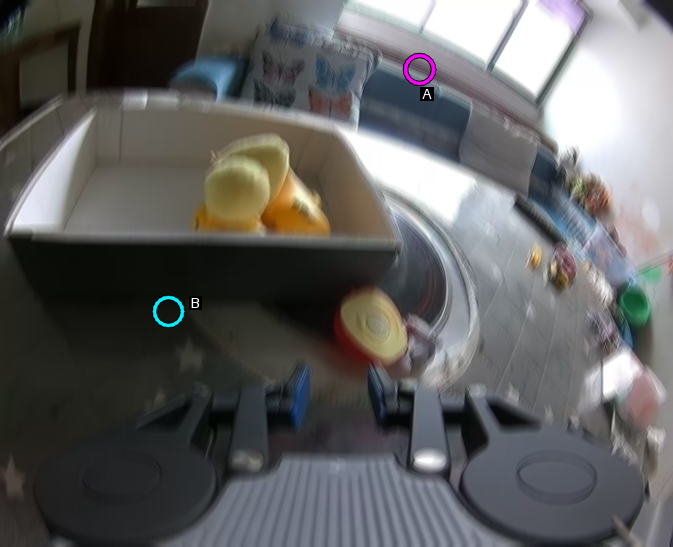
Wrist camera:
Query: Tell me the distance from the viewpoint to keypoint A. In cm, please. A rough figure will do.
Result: ~169 centimetres
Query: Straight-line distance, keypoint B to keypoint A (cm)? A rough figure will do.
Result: ~228 centimetres
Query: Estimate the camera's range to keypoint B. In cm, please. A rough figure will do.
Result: ~20 centimetres
